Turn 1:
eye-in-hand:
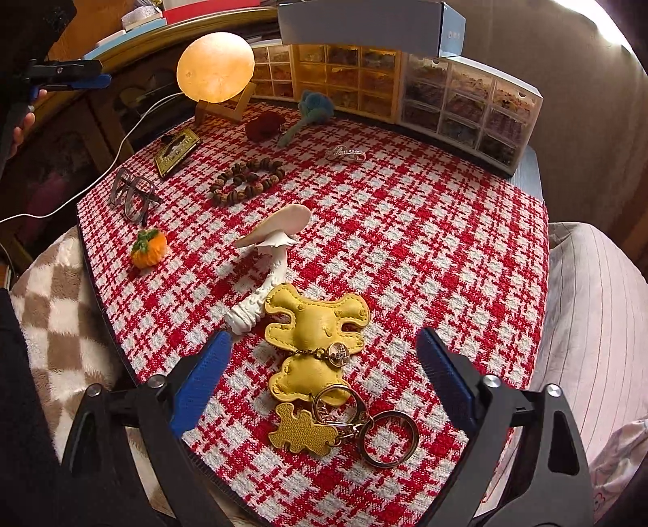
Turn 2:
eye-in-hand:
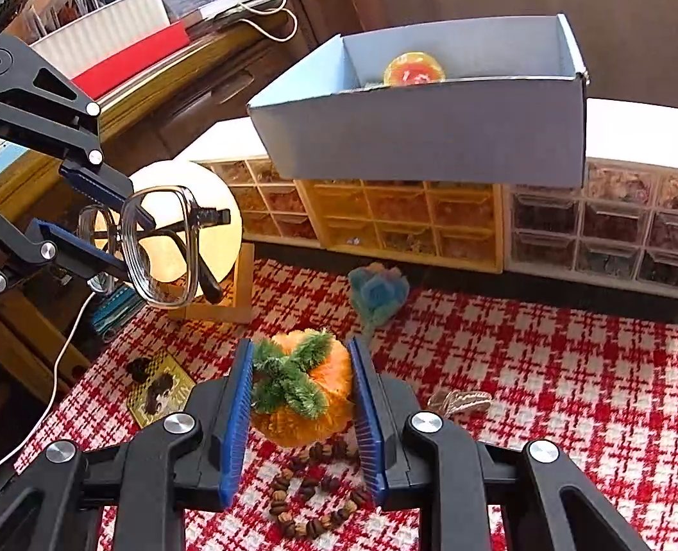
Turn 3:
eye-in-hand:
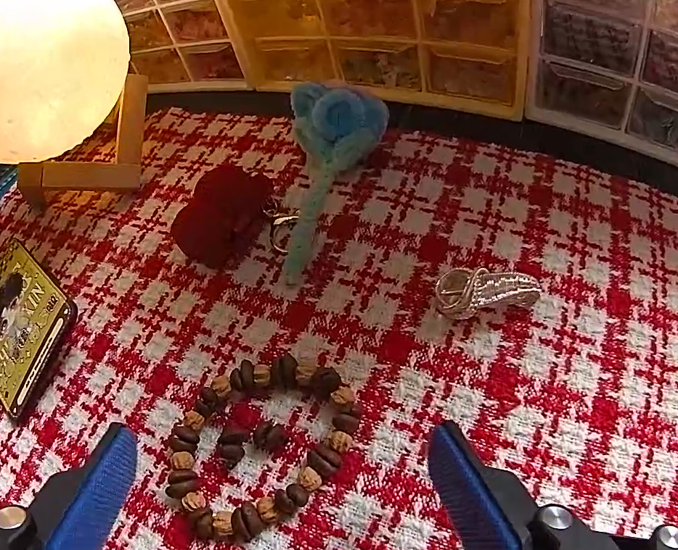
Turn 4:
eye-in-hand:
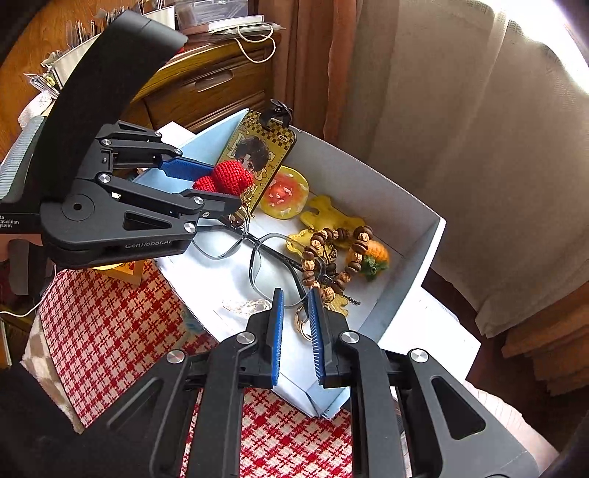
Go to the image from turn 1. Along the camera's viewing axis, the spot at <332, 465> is 0.099 metres out.
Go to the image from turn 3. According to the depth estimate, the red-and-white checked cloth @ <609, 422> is 0.135 metres from the camera.
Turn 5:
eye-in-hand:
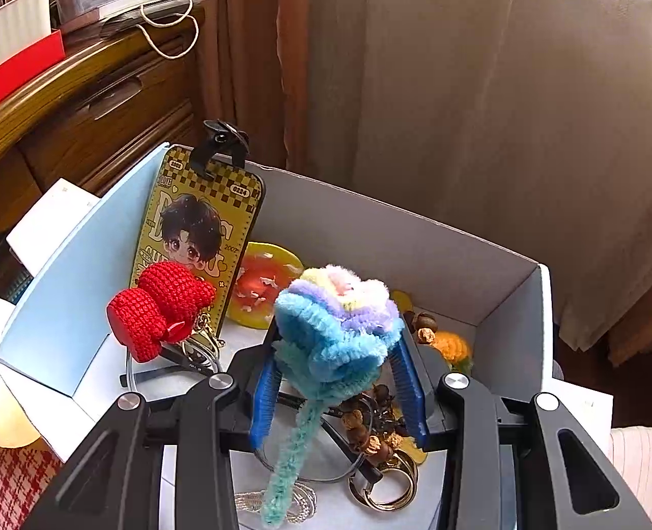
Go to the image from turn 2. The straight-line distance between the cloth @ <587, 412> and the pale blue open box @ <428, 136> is 0.202 metres.
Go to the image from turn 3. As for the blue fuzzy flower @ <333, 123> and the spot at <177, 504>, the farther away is the blue fuzzy flower @ <333, 123>.
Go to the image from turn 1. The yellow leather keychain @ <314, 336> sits 0.126 metres from the camera.
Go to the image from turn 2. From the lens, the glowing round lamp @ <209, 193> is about 0.235 metres away.
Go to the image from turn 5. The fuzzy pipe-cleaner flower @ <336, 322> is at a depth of 0.087 metres.
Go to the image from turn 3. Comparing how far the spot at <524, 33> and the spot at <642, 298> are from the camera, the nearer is the spot at <642, 298>.
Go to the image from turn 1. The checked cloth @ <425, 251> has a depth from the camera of 0.173 metres.
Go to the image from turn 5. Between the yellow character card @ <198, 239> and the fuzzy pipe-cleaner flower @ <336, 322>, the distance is 0.089 metres.
